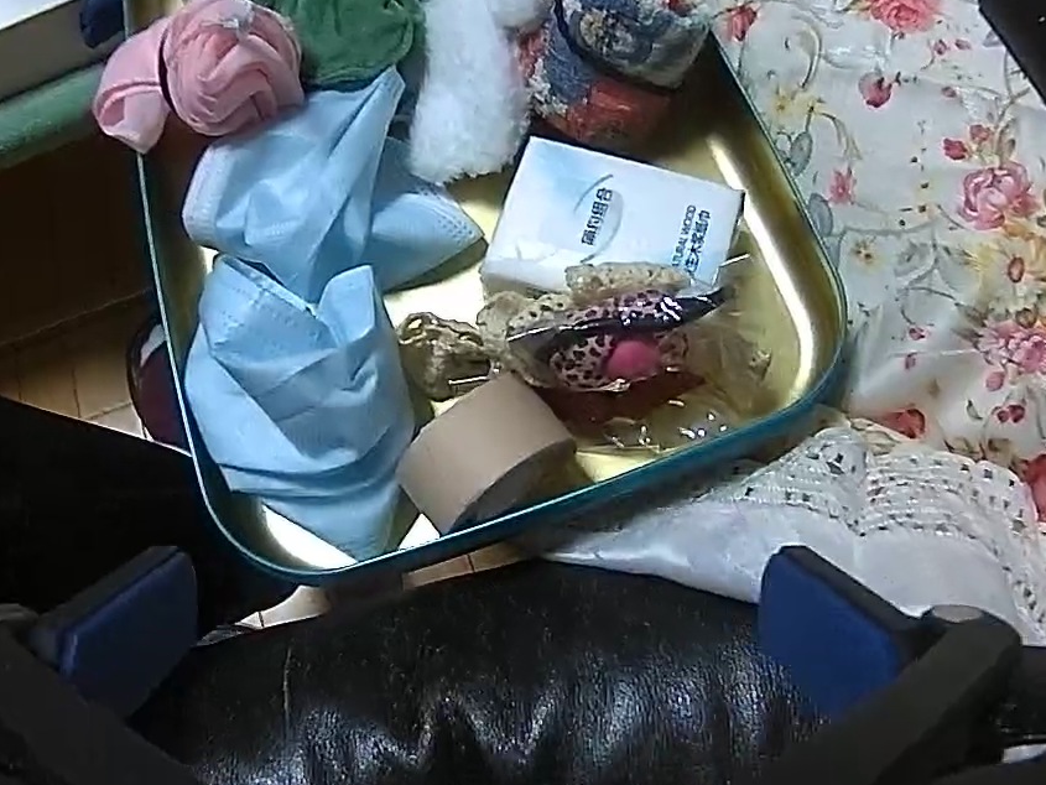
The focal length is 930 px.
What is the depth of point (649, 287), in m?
0.246
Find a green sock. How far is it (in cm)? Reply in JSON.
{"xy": [343, 0], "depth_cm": 29.3}
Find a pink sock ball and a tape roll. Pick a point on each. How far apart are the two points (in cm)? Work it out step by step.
Pink sock ball: pixel (216, 81), depth ≈ 26.8 cm
Tape roll: pixel (487, 459), depth ≈ 24.0 cm
Offset across the image ≈ 13.9 cm
Depth offset = 26.8 - 24.0 = 2.8 cm
Distance = √(offset across the image² + depth offset²) = √(13.9² + 2.8²) = 14.2 cm
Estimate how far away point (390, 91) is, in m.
0.303
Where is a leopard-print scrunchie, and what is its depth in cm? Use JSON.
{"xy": [604, 342], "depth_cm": 24.0}
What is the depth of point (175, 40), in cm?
27.6
